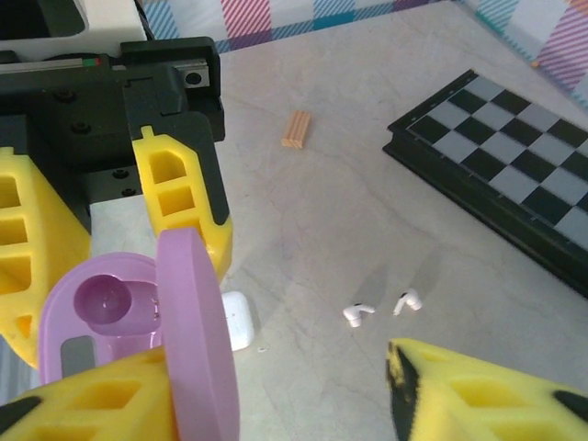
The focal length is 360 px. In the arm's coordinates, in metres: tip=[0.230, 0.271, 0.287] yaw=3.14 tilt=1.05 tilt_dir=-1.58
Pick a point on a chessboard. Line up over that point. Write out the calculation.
Chessboard: at (514, 175)
Going straight down, the gripper lands at: (293, 432)
Offset right in the image ≈ 0.258 m
Offset up in the image ≈ 0.252 m
Image right, in the arm's axes = (cos(yaw), sin(yaw)) = (cos(3.14), sin(3.14)) = (-1.000, 0.002)
Image up, in the arm's axes = (-sin(yaw), cos(yaw)) = (-0.002, -1.000)
Move = offset right × image right + offset up × image up = 0.258 × (-1.000, 0.002) + 0.252 × (-0.002, -1.000) = (-0.259, -0.251) m
New position = tip + move = (0.230, 0.271) + (-0.259, -0.251) = (-0.029, 0.020) m
Distance to move = √((-0.259)² + (-0.251)²) = 0.361 m
Lined up already (within 0.02 m)? 0.361 ≥ 0.02, so no
